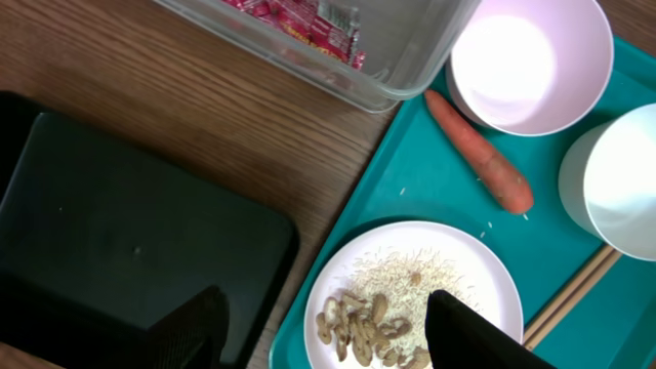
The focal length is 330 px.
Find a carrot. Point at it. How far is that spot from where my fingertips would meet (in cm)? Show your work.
Where the fingertips would meet: pixel (325, 303), depth ~ 9.5 cm
Carrot: pixel (504, 180), depth ~ 26.8 cm
Forward = object depth - fingertip depth = 26.8 - 9.5 = 17.3 cm
Right of the fingertips ~ 14.3 cm
Down from the fingertips ~ -3.7 cm
Total distance = sqrt(forward**2 + right**2 + down**2) = sqrt(17.3**2 + 14.3**2 + (-3.7)**2) = 22.7 cm
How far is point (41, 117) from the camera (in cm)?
28.6
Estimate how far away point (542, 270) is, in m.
0.30
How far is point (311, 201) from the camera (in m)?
0.30
